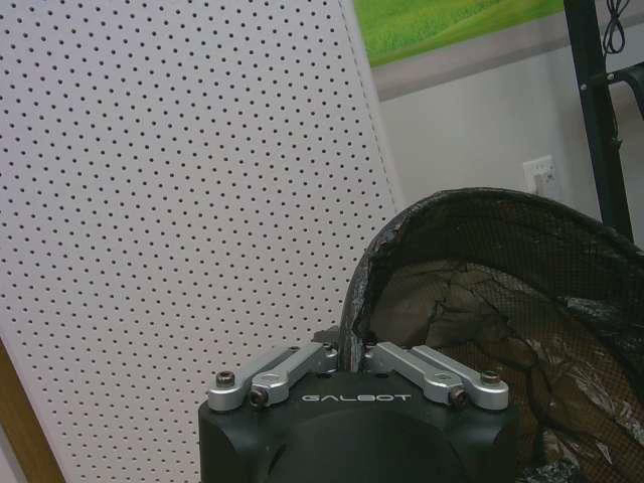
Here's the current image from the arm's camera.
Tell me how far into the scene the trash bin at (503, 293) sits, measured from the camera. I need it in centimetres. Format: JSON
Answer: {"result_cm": 27.6}
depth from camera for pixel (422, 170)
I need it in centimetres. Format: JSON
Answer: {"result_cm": 102.3}
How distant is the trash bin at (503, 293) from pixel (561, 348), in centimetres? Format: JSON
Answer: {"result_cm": 5.1}
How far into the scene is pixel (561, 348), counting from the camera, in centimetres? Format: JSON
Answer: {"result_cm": 26.3}
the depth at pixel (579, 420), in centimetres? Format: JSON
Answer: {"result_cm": 25.0}
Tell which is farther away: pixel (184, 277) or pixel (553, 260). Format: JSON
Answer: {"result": "pixel (184, 277)"}
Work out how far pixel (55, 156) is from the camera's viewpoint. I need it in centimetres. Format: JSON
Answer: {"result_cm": 45.7}
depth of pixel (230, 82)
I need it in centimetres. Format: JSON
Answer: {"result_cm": 46.7}
